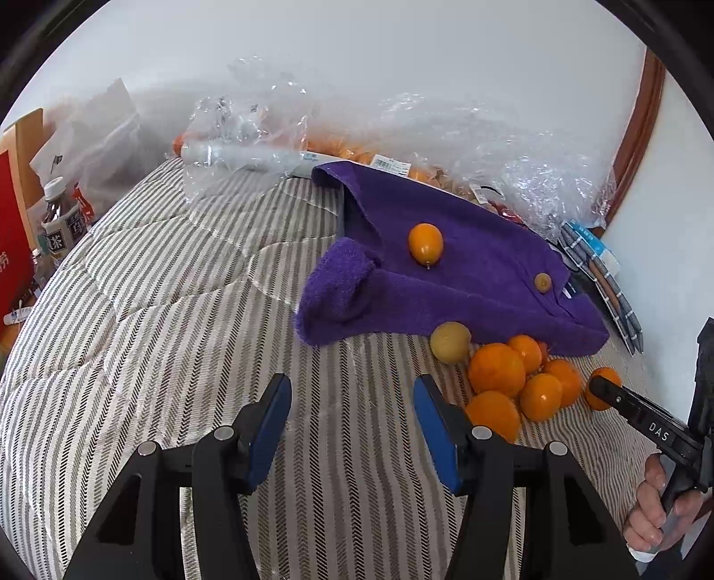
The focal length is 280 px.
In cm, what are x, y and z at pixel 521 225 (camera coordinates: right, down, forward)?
(28.0, -13.9, 37.8)

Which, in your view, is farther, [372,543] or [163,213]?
[163,213]

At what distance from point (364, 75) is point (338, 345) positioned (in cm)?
43.3

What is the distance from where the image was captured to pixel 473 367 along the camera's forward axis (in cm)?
15.7

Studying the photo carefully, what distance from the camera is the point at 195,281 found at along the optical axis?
0.161m

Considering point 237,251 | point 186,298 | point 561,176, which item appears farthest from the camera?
point 561,176

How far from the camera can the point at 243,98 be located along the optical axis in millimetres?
245

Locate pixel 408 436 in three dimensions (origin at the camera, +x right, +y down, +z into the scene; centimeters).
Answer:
(2.9, 6.6, 13.1)

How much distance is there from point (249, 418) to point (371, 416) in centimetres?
7.1

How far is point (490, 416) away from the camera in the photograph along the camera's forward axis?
12.4 centimetres

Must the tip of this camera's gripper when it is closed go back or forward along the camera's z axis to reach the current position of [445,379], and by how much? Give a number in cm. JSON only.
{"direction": "forward", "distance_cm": 3.3}

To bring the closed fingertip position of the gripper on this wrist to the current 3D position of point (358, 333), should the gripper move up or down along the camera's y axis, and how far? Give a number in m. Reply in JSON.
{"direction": "up", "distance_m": 0.021}

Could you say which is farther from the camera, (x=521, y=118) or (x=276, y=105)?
(x=521, y=118)

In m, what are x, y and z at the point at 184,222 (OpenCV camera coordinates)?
(-0.147, -0.076, 0.199)

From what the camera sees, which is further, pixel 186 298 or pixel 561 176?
pixel 561 176

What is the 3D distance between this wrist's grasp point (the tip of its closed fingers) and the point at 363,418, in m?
0.021

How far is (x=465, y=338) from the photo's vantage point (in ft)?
0.531

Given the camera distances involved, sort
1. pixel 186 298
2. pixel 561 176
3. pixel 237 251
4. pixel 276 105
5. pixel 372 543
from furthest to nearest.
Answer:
pixel 561 176, pixel 276 105, pixel 237 251, pixel 186 298, pixel 372 543

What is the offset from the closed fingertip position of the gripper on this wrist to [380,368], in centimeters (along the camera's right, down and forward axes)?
(1.7, 0.0, 2.7)

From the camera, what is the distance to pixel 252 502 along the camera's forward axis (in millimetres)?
89

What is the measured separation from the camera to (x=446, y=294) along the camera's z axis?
0.164 metres

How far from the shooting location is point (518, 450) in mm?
67

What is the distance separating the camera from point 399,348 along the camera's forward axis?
17.2 centimetres

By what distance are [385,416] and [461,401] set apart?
5.4 centimetres

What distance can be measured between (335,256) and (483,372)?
111 mm

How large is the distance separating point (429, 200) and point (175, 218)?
28.5 centimetres

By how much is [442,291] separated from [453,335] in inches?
1.12
